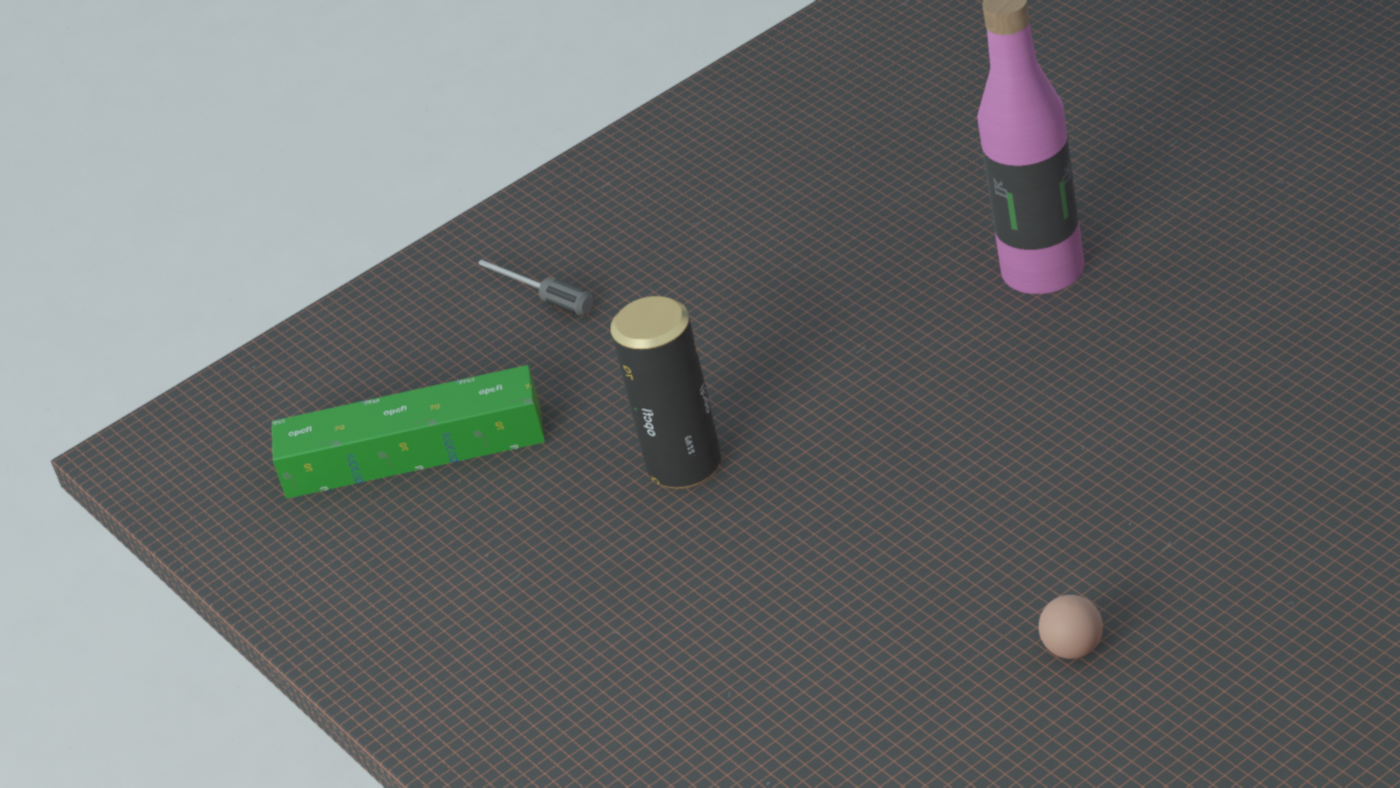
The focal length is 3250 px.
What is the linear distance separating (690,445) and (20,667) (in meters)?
1.233

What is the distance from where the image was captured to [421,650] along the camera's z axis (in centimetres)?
215.9

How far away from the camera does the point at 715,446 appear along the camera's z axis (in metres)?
2.229

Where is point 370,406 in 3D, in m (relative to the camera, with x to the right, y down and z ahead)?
(-0.233, 0.009, 2.304)

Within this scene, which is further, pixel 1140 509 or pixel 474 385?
pixel 474 385

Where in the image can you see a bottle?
(1027, 160)

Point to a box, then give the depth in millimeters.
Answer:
(407,431), 2277 millimeters

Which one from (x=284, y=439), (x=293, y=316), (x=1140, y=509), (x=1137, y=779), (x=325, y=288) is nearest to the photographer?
(x=1137, y=779)

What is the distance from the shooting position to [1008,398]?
7.367 feet

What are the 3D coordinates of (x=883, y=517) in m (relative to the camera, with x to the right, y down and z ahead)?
(0.123, 0.083, 2.176)

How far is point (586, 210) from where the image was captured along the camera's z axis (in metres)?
2.502

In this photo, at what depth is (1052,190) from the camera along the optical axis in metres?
2.271

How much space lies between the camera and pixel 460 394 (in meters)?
2.296

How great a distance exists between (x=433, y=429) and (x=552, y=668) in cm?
23.7

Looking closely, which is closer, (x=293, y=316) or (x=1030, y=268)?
(x=1030, y=268)

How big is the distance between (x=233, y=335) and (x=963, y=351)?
1.458 m

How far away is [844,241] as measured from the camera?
2414 mm

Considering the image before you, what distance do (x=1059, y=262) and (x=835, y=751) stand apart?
46.1 centimetres

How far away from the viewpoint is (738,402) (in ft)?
7.527
